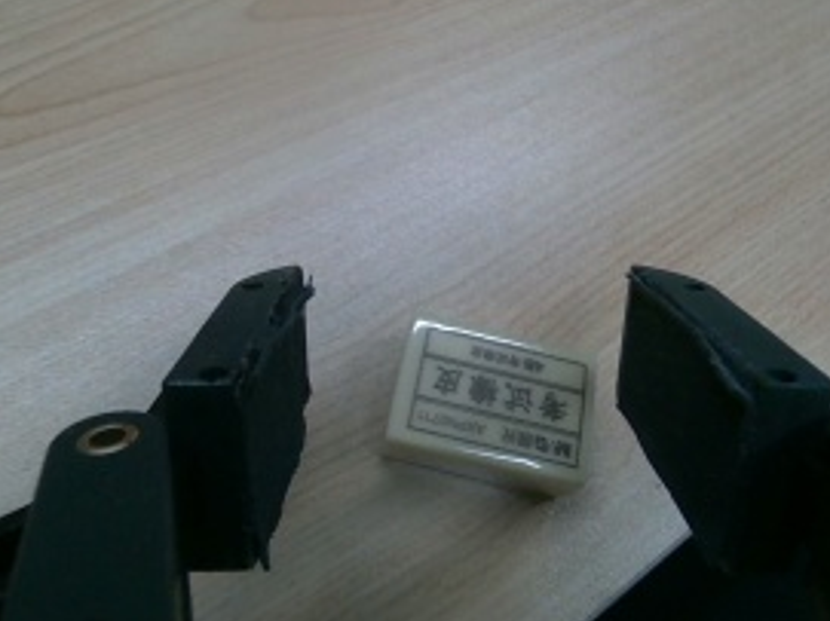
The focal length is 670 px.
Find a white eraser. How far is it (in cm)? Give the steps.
Pixel: (488, 420)
Opposite edges: (396, 386), (587, 430)
Apparent span = √((587 − 396)² + (430 − 386)²) = 196 px
Real span ≈ 3.3 cm
Distance from the camera = focal length × real span / apparent span = 670 × 3.3 / 196 = 11.3 cm
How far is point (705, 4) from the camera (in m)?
0.177
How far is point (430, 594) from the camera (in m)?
0.105
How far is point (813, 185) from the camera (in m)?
0.154
